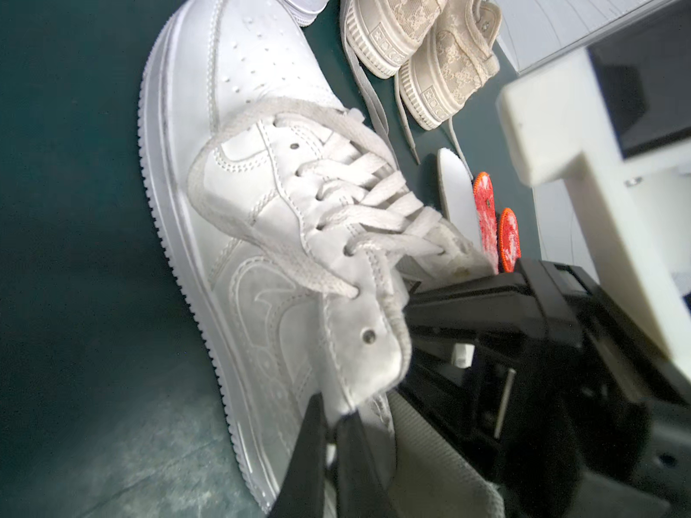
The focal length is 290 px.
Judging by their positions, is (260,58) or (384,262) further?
(260,58)

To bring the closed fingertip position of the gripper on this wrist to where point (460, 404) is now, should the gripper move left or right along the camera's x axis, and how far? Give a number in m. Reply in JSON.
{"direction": "right", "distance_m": 0.049}

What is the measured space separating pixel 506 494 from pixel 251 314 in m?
0.11

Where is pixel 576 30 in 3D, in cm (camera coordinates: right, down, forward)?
(46.8, -43.5, 60.4)

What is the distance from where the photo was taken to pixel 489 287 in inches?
4.76

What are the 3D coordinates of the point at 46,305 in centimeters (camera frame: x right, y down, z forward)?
(-11.7, 1.7, 10.8)

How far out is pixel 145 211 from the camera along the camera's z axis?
0.443ft

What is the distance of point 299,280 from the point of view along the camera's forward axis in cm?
9.7

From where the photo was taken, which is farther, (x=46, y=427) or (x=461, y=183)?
(x=461, y=183)

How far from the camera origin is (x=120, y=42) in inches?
5.33

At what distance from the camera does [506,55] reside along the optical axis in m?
0.65

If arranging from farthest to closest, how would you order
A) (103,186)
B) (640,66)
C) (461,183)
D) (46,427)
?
(461,183), (103,186), (46,427), (640,66)

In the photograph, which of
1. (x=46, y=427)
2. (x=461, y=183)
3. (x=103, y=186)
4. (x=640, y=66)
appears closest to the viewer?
(x=640, y=66)

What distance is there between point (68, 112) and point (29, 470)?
0.437 feet

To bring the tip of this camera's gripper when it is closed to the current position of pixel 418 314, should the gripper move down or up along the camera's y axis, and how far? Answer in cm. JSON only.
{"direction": "up", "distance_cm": 2.7}

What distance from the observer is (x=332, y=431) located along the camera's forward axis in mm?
82

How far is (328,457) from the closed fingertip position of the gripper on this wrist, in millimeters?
17

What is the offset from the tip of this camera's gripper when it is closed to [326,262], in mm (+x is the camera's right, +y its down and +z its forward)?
(-2, -48, 3)

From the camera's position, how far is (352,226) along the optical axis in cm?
10.8

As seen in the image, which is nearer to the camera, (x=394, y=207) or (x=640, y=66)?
(x=640, y=66)

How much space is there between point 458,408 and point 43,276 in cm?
17.0

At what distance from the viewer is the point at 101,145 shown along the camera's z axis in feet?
0.41

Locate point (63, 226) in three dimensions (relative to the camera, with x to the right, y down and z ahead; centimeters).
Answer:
(-11.7, -1.3, 11.4)

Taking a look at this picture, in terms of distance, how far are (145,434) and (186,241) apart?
83 mm

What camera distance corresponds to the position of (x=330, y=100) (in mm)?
148

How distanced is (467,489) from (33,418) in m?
0.16

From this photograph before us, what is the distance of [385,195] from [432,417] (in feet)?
0.29
